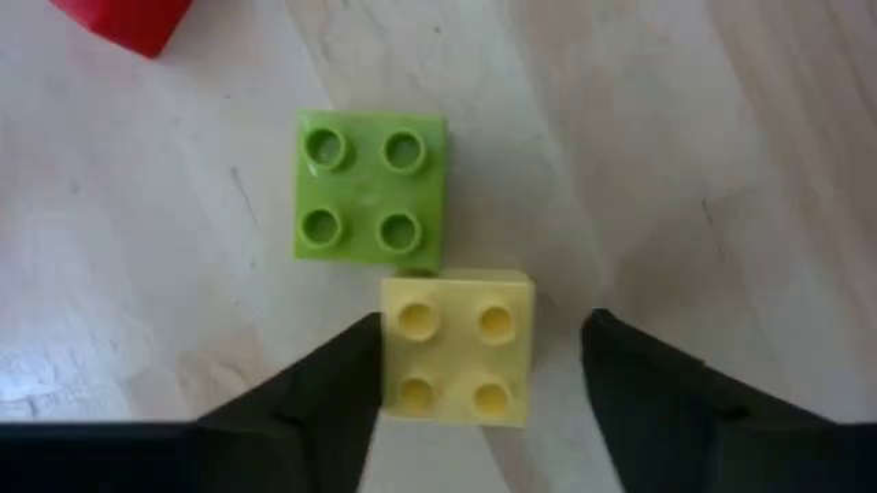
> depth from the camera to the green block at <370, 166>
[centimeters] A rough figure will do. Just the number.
9
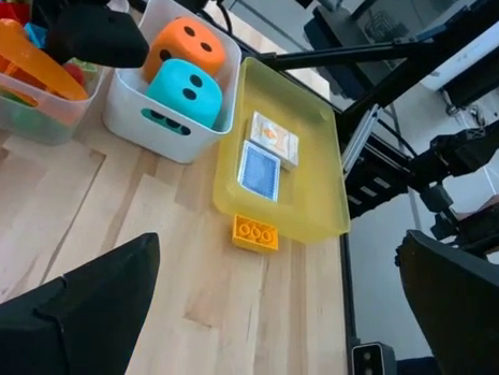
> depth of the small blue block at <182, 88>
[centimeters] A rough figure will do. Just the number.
39
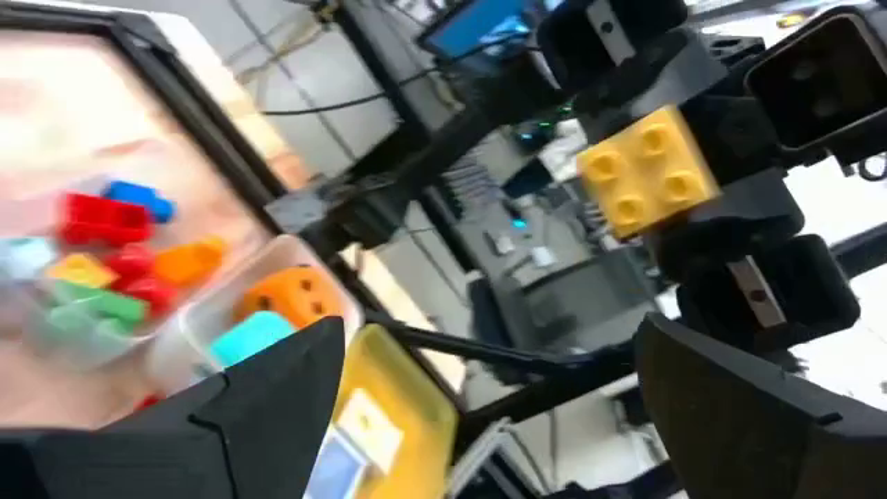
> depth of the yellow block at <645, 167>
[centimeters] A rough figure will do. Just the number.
13
